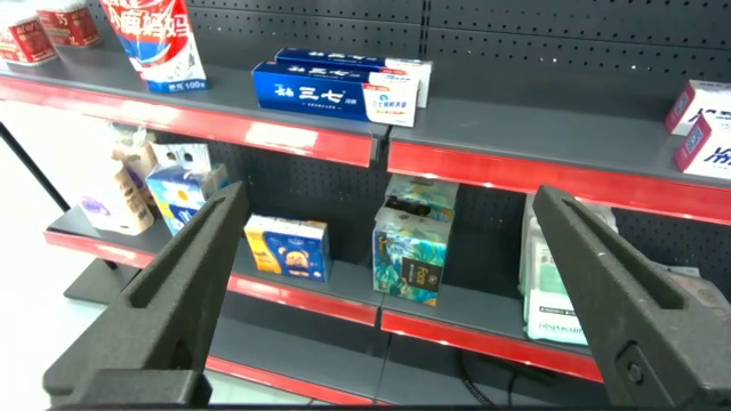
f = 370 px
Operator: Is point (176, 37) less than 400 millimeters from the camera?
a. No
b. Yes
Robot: a. No
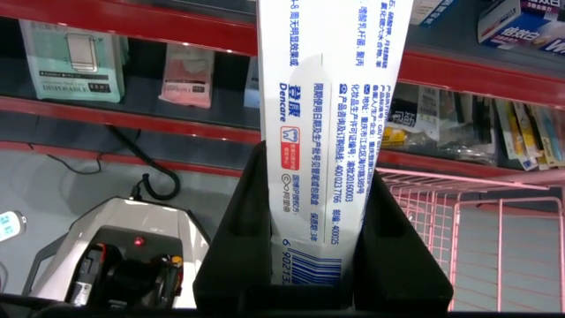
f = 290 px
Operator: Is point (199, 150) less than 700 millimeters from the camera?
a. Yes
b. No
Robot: b. No
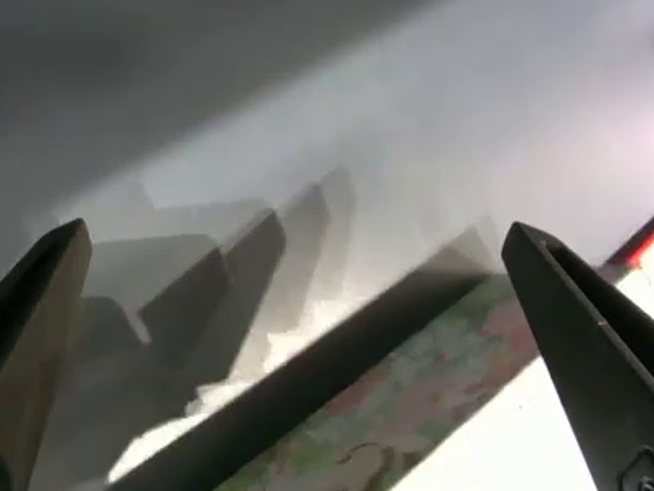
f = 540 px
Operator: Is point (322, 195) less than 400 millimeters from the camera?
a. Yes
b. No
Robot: a. Yes
